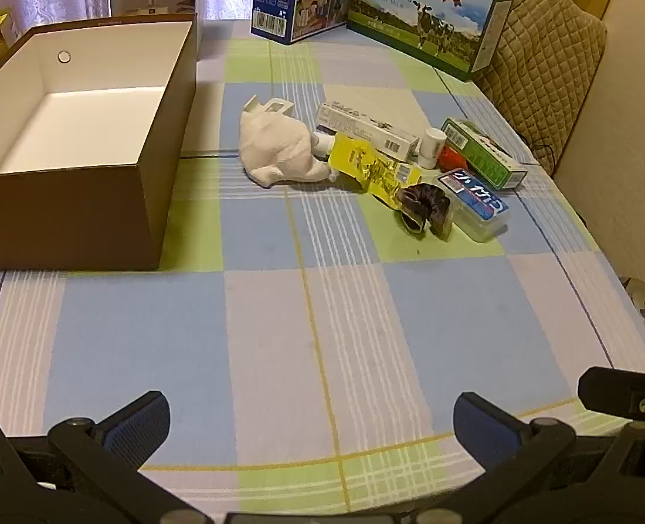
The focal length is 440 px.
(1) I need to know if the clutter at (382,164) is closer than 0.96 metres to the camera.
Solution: yes
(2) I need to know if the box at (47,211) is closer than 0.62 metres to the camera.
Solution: yes
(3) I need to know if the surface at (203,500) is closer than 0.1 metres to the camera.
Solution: no
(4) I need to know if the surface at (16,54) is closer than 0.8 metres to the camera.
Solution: yes
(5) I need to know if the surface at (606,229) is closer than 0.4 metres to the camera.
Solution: no
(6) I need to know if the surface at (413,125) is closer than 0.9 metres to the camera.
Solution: yes
